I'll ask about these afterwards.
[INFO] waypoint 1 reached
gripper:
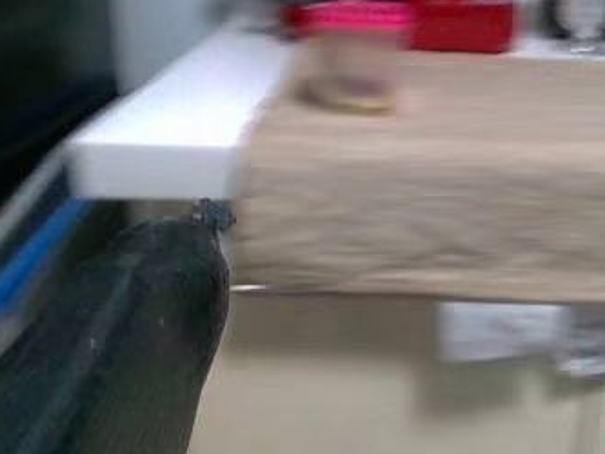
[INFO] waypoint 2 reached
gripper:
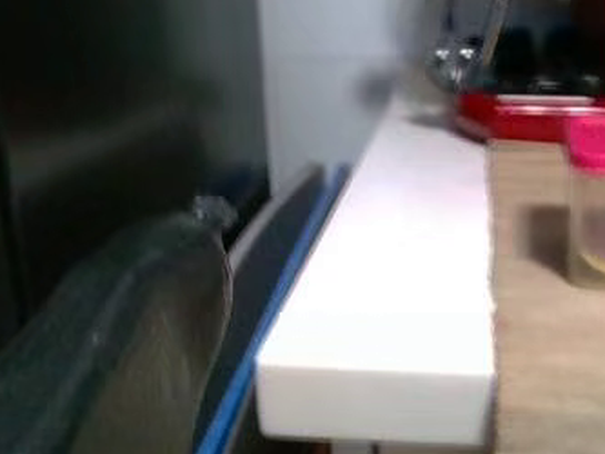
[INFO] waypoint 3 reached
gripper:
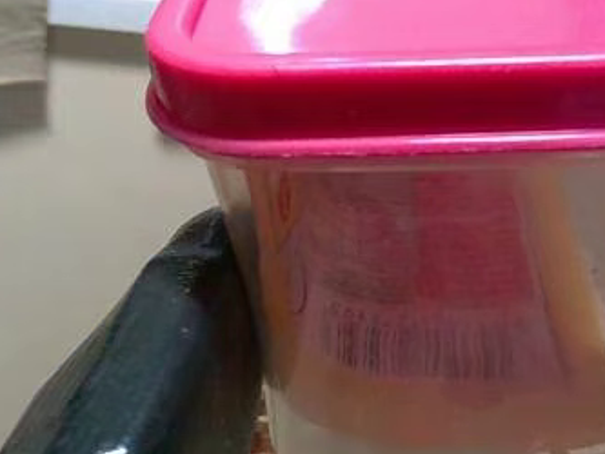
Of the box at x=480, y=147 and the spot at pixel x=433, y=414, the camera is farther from the spot at pixel x=433, y=414.
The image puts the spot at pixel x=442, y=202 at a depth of 7 cm.
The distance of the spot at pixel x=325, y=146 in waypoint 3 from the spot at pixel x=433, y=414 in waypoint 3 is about 5 cm.
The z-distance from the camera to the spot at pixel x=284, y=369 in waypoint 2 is 30 cm.
